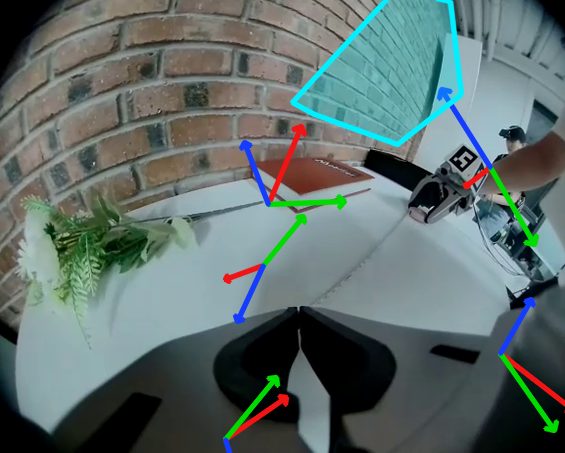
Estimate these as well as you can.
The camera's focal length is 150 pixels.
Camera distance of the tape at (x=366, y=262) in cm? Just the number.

16.2

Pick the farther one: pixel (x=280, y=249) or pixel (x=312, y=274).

pixel (x=280, y=249)

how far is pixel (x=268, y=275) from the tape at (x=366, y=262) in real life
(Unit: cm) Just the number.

11.9

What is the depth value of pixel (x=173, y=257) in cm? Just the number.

14.8

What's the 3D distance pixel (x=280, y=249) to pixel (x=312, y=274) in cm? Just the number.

4.6

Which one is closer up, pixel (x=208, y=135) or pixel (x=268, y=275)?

pixel (x=268, y=275)

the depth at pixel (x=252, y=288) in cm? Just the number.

13.0

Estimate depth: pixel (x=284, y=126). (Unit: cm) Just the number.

30.1

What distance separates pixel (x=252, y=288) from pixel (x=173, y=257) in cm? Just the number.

10.2

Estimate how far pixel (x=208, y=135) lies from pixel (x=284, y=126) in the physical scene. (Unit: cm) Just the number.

16.5

